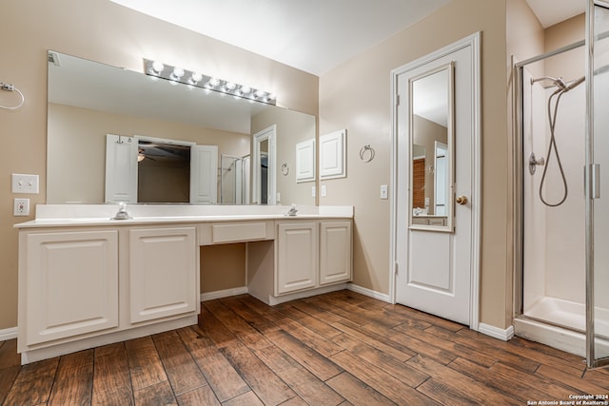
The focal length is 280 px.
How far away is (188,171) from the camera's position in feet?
8.11

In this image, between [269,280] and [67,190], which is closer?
[67,190]

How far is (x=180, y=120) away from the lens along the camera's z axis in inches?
97.0

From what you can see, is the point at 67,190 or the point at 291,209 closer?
the point at 67,190

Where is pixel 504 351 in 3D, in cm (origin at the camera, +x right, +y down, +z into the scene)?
(120, 89, 170)

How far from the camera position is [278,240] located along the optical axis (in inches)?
96.2

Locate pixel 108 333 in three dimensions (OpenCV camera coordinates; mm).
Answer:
(-1207, 801, 1738)

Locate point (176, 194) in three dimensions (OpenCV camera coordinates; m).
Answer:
(-1.09, -0.07, 2.40)

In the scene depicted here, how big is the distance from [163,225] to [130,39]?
1.54 m

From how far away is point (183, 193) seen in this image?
2.43 m

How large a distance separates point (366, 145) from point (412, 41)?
942 millimetres

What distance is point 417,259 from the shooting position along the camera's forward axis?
237 centimetres

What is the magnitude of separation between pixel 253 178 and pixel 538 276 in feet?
8.52

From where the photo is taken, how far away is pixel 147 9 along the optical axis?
222 cm

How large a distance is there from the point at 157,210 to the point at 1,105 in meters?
1.12

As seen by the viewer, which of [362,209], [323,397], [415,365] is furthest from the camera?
[362,209]

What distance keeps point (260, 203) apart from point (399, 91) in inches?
66.0

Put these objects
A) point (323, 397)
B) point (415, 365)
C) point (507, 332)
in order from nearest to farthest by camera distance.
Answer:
point (323, 397), point (415, 365), point (507, 332)

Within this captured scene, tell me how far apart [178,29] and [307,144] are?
1605mm

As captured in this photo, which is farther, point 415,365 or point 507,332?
point 507,332

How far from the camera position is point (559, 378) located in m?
1.42

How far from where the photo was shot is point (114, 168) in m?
2.15

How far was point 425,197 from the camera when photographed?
2.31 m
